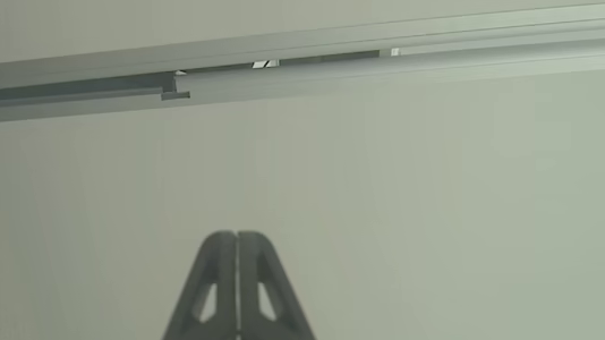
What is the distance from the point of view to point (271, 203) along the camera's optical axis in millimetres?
744

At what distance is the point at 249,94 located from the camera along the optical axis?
681 mm

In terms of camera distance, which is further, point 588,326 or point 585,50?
point 588,326

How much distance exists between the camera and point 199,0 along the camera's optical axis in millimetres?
613

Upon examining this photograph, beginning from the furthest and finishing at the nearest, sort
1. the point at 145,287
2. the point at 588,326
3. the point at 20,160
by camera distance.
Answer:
the point at 588,326 > the point at 145,287 > the point at 20,160

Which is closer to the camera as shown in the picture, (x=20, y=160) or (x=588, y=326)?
(x=20, y=160)

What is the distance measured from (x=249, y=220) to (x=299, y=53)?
0.229 meters

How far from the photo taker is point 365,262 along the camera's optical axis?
80.3 cm

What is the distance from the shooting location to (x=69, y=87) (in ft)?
2.108

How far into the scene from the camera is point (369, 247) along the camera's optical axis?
0.794 m

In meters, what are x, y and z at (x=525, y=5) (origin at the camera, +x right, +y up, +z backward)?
(0.253, 0.187, -0.676)

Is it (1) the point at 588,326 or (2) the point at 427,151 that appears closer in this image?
(2) the point at 427,151

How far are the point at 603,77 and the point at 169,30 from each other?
53.4 cm

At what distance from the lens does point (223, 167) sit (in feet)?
2.338

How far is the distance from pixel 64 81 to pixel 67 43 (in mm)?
49

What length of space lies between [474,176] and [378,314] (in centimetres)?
24.8

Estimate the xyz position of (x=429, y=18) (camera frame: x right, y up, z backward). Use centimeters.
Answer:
(14.3, 17.1, -66.3)

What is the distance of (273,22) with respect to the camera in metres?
0.639

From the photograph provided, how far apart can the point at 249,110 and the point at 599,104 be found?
445 millimetres

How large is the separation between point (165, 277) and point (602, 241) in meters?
0.631

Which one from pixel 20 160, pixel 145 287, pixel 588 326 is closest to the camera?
pixel 20 160

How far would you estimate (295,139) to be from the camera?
715mm

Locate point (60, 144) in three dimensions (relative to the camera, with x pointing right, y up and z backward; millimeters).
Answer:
(-298, 32, -664)
